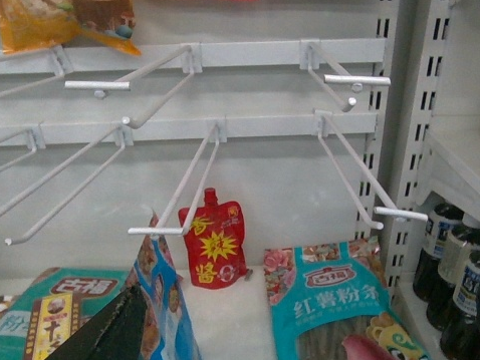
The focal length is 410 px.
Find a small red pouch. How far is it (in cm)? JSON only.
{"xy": [215, 238], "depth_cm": 63.3}
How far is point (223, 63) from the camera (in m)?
0.519
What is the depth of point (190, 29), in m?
0.513
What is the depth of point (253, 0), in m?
0.505
